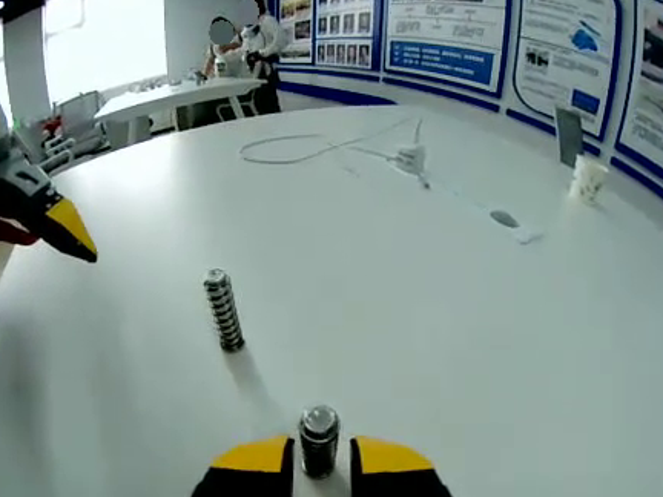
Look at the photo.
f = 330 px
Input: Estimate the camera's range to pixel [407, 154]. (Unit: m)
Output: The depth is 0.445 meters.
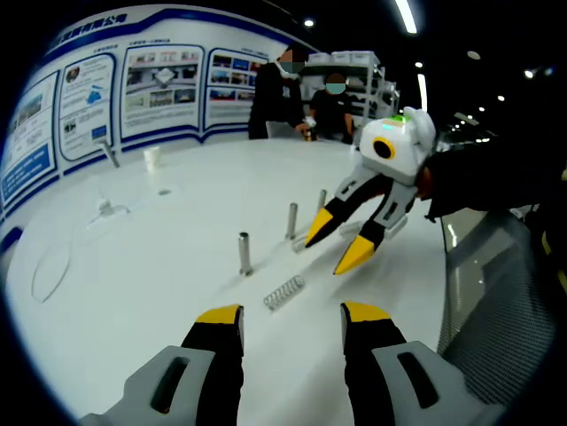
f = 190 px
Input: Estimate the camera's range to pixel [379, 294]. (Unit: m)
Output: The depth is 0.205 meters.
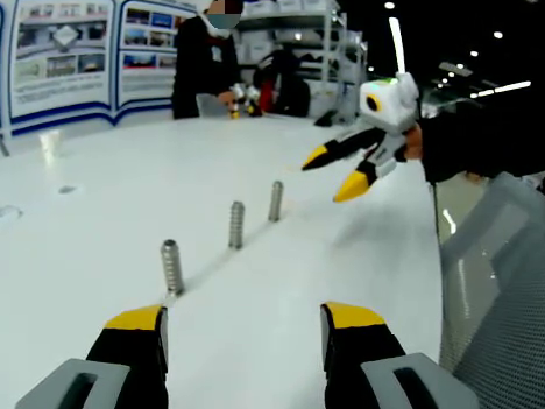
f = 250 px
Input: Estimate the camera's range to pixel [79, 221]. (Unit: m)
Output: The depth is 0.274 meters.
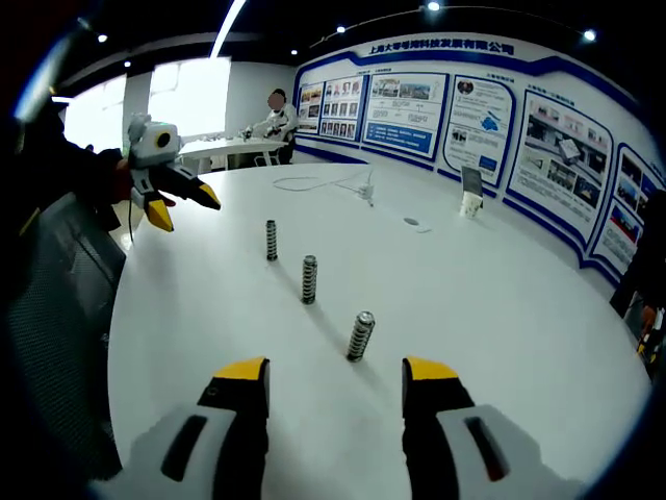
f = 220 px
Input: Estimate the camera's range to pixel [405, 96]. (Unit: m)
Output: The depth is 1.944 meters.
